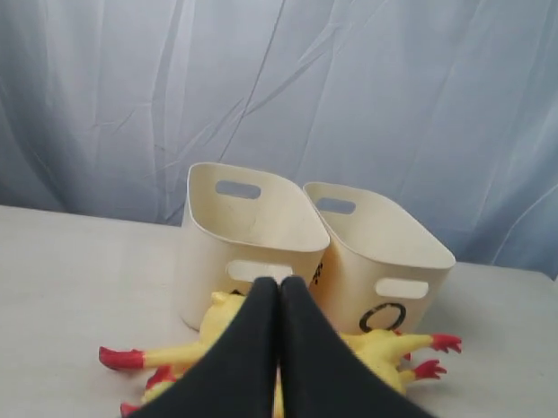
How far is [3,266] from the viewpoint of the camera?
0.566 m

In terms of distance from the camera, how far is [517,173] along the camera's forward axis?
1041 millimetres

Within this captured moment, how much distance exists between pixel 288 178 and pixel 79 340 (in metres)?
0.550

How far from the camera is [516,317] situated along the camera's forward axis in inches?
32.88

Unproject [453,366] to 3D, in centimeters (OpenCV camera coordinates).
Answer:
(24.7, 22.3, 64.5)

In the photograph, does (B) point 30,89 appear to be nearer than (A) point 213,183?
No

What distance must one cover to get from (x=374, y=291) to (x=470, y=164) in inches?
23.13

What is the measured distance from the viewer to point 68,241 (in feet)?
2.138

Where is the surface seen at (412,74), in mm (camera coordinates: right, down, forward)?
(271, -274, 892)

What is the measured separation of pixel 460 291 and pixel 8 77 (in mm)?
936

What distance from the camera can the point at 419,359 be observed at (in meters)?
0.639

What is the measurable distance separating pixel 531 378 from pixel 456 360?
0.394ft

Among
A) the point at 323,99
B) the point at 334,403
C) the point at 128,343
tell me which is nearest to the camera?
the point at 334,403

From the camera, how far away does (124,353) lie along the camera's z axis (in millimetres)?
443

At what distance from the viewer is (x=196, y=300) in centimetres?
53.5

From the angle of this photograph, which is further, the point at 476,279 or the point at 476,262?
the point at 476,262

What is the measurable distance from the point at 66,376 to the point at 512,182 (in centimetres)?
99.4

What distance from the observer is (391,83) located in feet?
2.931

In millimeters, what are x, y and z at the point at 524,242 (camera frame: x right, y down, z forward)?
(619, 84, 1137)

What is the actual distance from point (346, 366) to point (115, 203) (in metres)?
0.908

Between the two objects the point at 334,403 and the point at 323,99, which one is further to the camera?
the point at 323,99

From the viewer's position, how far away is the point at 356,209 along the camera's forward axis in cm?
78.5

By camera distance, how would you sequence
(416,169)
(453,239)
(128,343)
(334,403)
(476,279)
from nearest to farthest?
(334,403), (128,343), (476,279), (416,169), (453,239)
